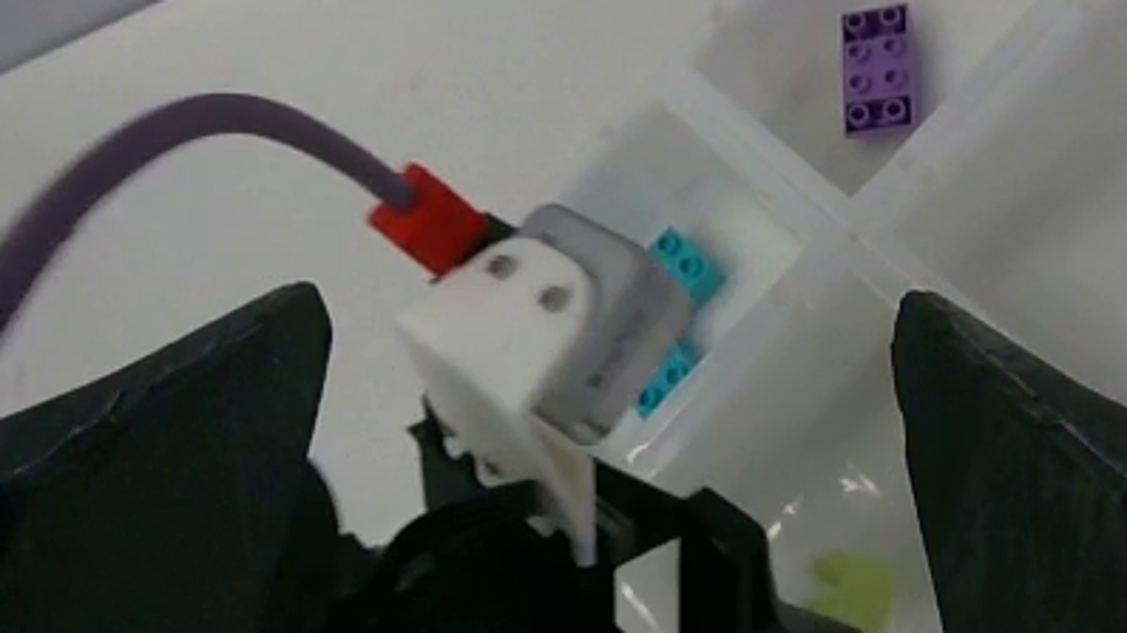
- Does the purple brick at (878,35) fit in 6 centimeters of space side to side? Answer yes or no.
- Yes
